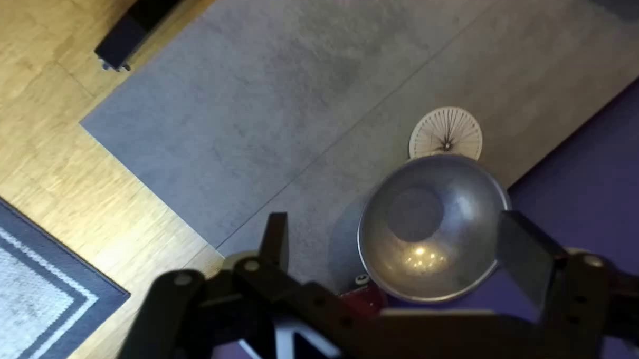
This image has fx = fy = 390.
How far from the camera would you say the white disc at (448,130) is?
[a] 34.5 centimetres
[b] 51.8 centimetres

b

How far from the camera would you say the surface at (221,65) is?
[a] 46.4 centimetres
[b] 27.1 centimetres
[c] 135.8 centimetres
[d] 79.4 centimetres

a

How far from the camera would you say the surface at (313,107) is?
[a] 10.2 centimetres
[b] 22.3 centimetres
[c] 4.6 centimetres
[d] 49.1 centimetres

d

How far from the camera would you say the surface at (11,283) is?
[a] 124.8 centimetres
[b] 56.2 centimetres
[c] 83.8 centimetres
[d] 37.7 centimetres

a

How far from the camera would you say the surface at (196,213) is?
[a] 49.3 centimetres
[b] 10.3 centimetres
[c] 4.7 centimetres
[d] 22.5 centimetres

a

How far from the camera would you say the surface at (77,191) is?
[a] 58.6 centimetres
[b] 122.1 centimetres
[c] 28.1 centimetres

b

